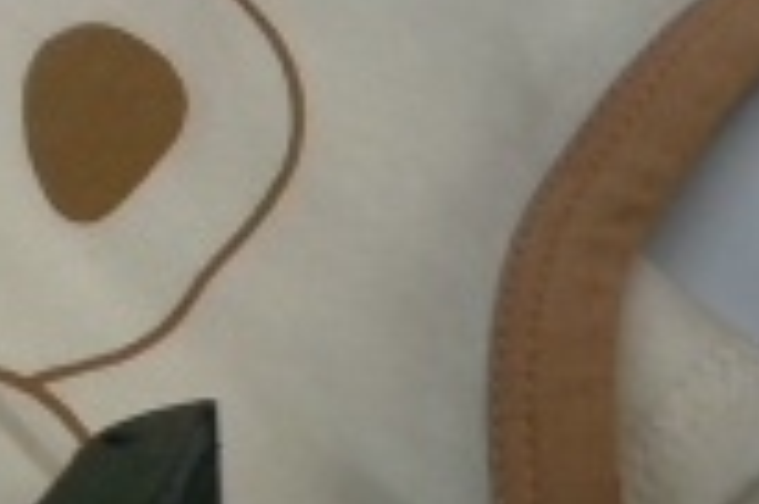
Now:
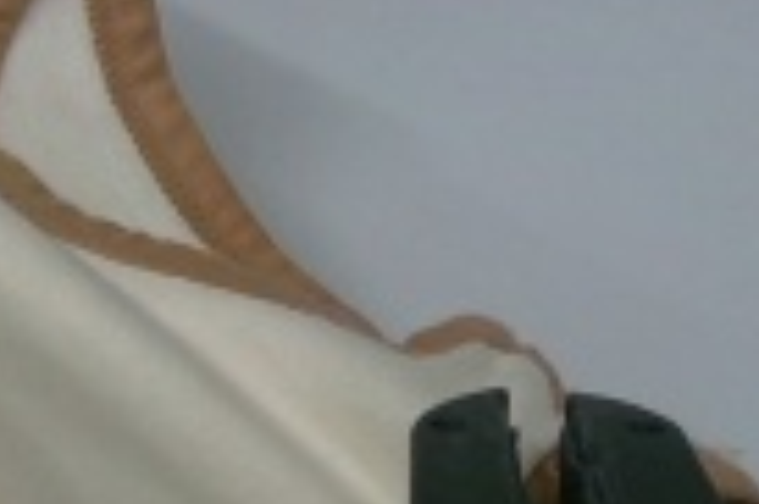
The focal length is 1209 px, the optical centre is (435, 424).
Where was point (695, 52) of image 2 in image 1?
out of view
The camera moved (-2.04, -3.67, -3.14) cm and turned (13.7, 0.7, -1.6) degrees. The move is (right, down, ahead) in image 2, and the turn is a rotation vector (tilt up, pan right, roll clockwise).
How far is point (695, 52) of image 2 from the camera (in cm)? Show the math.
In image 1: out of view, so can't triangulate
Estimated depth ≈ 25.5 cm
